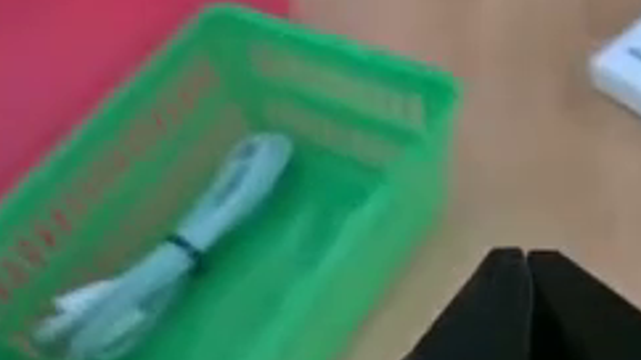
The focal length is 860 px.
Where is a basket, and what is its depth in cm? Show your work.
Pixel: (353, 131)
Opposite edges: (77, 130), (345, 342)
Apparent span = sqrt((345 - 77)^2 + (342 - 130)^2) = 342 px
Real span: about 11.5 cm
Distance = focal length * real span / apparent span = 860 * 11.5 / 342 = 28.9 cm
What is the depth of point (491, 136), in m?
0.328
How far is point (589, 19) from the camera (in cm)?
36.1
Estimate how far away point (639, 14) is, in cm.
35.9
